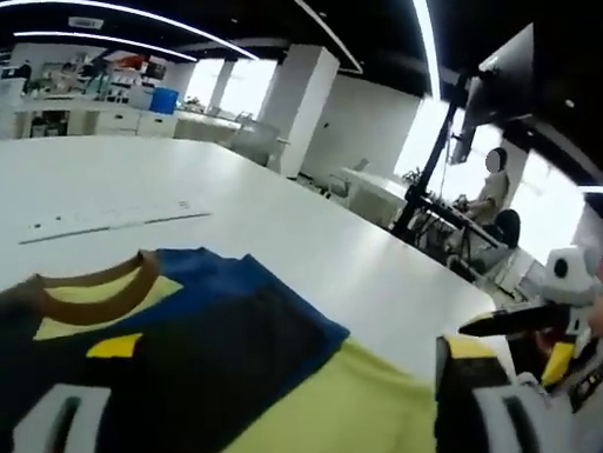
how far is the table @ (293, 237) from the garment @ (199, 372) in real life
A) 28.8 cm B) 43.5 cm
A)
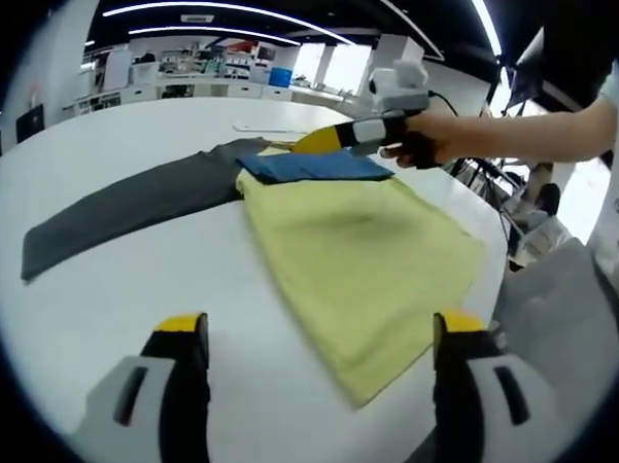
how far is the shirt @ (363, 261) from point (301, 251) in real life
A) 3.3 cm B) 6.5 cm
B)
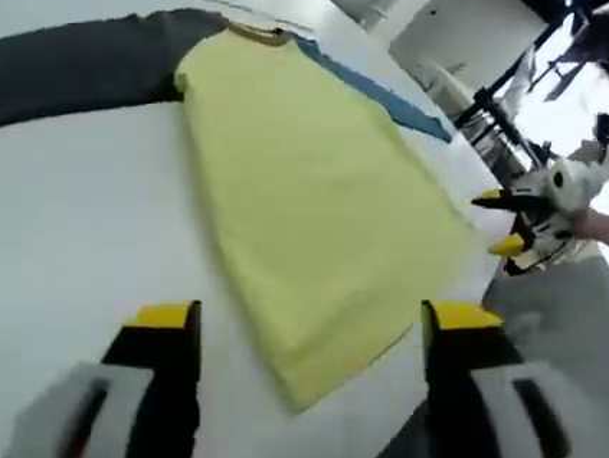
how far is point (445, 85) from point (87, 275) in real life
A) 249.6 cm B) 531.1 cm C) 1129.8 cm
A)
